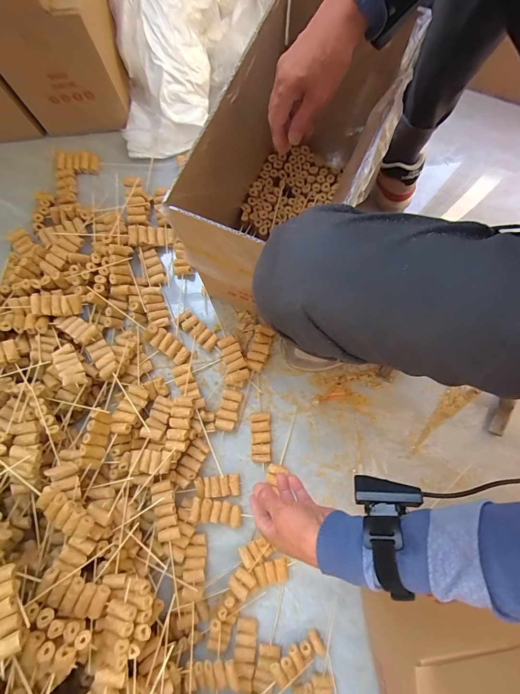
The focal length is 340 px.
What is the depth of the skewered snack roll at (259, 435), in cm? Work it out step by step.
Endpoints: (260, 411), (261, 464)
Actual size: about 10.3 cm
Size in the image = sqrt((261 - 260)^2 + (464 - 411)^2) = 53 px
Distance from the camera = focal length * actual size / size in the image = 340 * 10.3 / 53 = 66.1 cm
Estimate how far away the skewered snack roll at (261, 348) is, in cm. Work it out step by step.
Endpoints: (267, 327), (250, 370)
Actual size: about 9.3 cm
Size in the image = sqrt((267 - 250)^2 + (370 - 327)^2) = 46 px
Distance from the camera = focal length * actual size / size in the image = 340 * 9.3 / 46 = 68.7 cm
